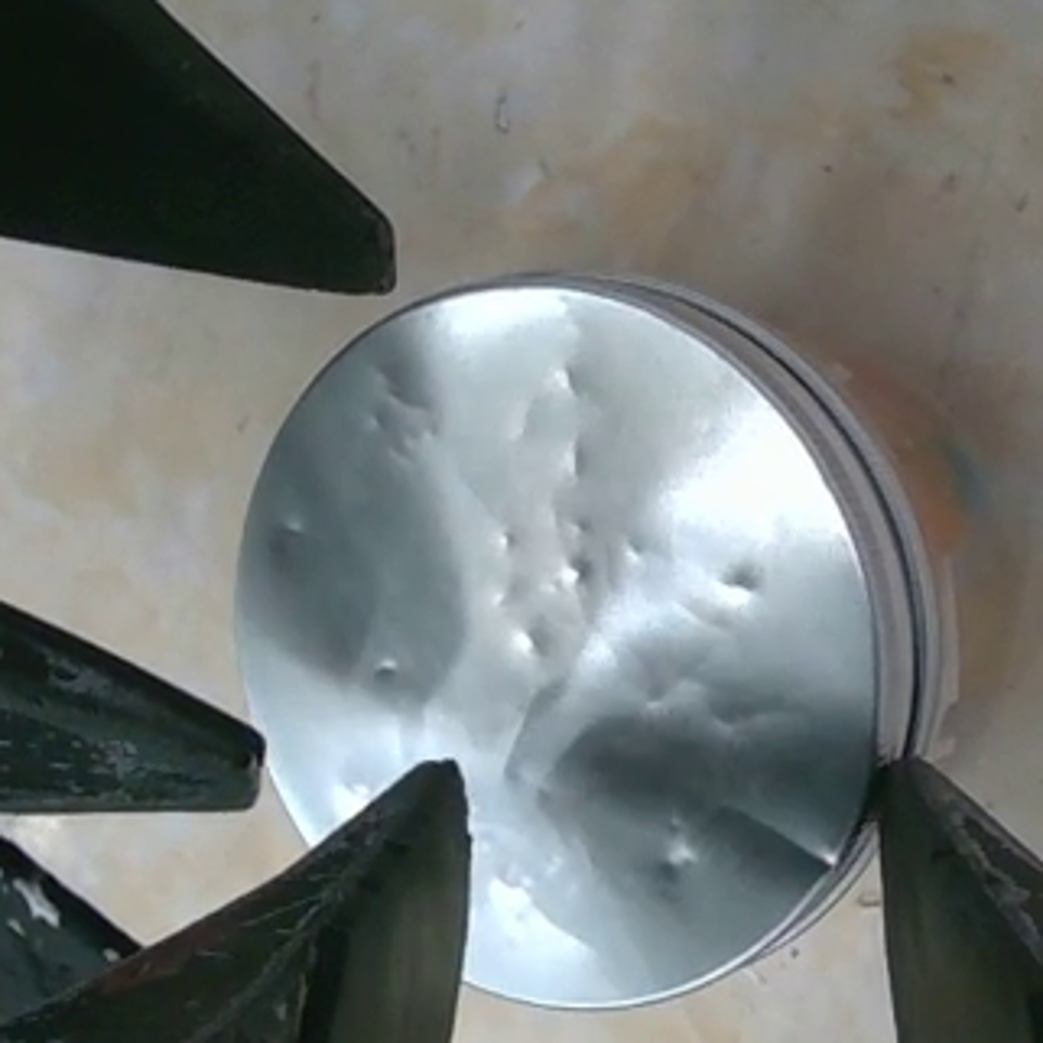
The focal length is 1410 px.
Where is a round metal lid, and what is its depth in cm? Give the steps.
Pixel: (553, 602)
Endpoints: (298, 404), (830, 872)
Size in pixels = √((830 − 298)² + (872 − 404)²) = 709 px
Actual size ≈ 8.1 cm
Depth = focal length × actual size ÷ size in pixels = 1410 × 8.1 ÷ 709 = 16.1 cm
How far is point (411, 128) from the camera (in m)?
0.237
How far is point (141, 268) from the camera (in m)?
0.265
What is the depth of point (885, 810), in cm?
14.3
